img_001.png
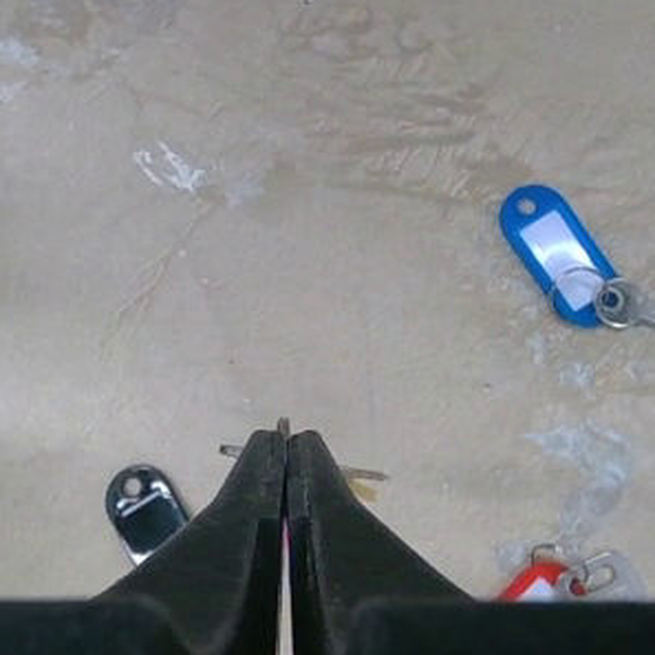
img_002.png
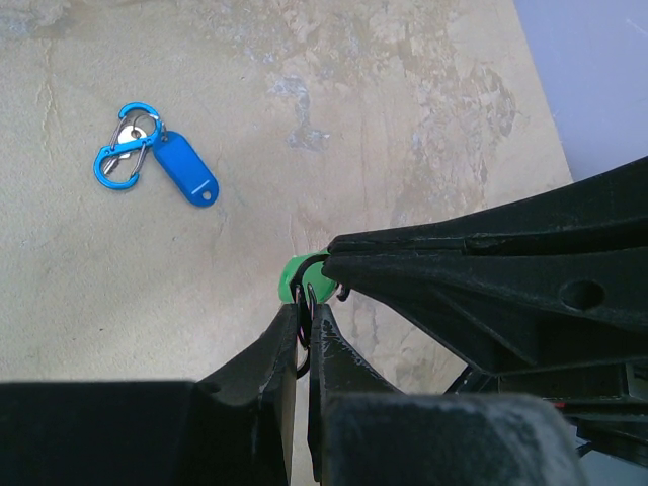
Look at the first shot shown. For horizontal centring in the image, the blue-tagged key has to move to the left.
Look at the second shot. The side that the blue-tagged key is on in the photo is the left.
